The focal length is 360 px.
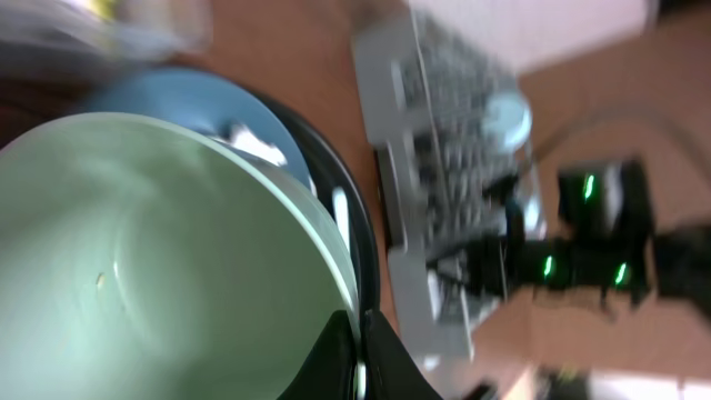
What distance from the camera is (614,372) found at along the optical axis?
78.1 cm

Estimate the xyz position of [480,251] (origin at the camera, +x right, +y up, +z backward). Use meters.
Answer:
(0.125, -0.052, -0.367)

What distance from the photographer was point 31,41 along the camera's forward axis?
231mm

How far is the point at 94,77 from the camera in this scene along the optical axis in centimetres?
25.4

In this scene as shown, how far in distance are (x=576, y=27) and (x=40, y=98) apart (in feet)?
3.207

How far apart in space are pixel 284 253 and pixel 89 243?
0.067m

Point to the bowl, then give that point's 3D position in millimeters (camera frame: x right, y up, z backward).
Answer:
(156, 256), at (-74, -20, -132)

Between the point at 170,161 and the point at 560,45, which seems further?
the point at 560,45

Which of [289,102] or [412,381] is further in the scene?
[289,102]

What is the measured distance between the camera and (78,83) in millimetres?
247

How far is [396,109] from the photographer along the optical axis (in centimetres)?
46.9

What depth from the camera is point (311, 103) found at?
0.433 m

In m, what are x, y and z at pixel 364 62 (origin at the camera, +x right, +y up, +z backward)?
(0.010, 0.192, -0.502)

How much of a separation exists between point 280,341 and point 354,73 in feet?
1.439

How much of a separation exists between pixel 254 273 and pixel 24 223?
0.071 m

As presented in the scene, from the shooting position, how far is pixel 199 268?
13.4 cm

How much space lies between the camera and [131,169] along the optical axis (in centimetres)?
11.6

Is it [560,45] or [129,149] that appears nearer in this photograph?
[129,149]
